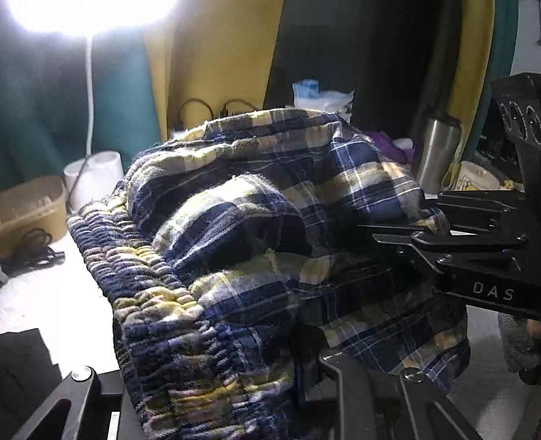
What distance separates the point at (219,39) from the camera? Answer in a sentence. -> The point at (219,39) is at a depth of 0.355 metres.
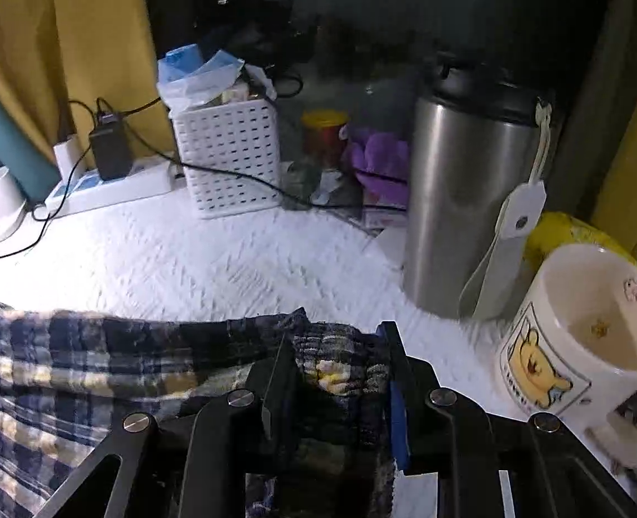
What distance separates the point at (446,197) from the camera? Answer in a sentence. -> The point at (446,197) is at a depth of 0.182 metres.
